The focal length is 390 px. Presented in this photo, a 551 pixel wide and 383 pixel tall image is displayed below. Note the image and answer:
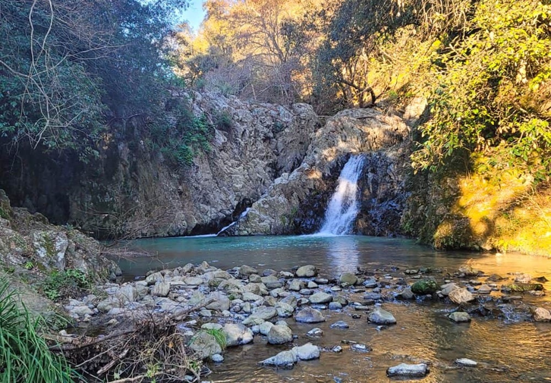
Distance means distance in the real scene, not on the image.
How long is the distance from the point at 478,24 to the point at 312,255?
231 inches

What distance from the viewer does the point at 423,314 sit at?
14.5ft

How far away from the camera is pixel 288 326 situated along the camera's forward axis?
407 centimetres

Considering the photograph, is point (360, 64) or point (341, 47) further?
point (360, 64)

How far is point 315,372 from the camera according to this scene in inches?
118

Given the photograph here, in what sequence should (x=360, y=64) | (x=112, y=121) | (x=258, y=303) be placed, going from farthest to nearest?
1. (x=360, y=64)
2. (x=112, y=121)
3. (x=258, y=303)

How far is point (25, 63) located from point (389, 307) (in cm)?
825

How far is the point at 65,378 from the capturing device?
2389mm

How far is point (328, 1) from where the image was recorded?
18.6 meters

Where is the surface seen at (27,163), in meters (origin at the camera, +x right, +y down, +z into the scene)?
(-8.08, -0.91, 12.59)

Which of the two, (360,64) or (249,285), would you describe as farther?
(360,64)

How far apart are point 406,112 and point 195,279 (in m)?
19.2

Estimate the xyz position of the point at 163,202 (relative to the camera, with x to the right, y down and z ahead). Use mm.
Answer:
(-4649, 468, 16031)

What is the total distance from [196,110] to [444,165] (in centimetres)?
1196

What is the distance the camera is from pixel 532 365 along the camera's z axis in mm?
3006

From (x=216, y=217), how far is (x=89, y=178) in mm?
5359

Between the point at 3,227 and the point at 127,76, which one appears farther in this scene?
the point at 127,76

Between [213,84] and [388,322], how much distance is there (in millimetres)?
19440

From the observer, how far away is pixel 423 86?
303 inches

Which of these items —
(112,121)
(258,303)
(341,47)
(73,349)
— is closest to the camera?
(73,349)

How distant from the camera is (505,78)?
7.75 metres

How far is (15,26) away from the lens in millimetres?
7793

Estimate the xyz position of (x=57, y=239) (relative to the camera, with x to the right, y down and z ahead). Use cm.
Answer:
(-322, 71, 571)
